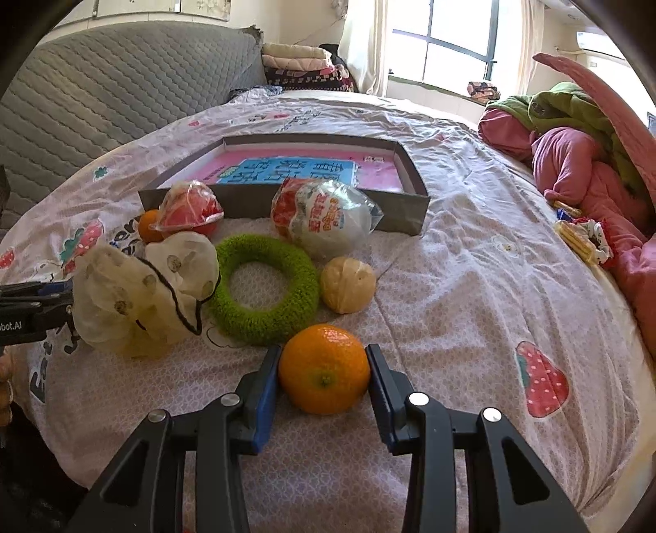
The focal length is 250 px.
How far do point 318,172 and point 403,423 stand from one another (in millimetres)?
294

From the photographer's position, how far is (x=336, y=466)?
0.296 ft

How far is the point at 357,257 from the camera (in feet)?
0.589

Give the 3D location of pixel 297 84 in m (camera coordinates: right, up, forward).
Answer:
(-0.215, 1.526, 1.431)

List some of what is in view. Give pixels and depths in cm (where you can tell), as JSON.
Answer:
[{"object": "shallow box", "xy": [410, 217], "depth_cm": 20.4}, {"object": "green ring", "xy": [267, 287]}, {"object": "strawberry-print bedspread", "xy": [472, 263], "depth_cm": 18.7}]

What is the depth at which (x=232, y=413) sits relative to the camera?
6.8cm

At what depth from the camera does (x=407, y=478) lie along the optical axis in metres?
0.086

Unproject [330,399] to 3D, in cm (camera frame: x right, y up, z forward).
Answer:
(0.2, -4.4, 9.1)

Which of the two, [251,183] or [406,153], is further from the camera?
[406,153]

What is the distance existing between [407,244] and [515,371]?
13.0cm

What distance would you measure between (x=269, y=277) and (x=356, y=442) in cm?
11.4

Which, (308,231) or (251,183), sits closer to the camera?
(308,231)

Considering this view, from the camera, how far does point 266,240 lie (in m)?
0.163

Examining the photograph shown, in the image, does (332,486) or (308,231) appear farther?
(308,231)

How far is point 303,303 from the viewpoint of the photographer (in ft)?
0.435

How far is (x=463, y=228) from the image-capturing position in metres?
0.233

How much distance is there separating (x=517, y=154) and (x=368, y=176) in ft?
2.430

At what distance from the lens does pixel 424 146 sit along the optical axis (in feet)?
1.480
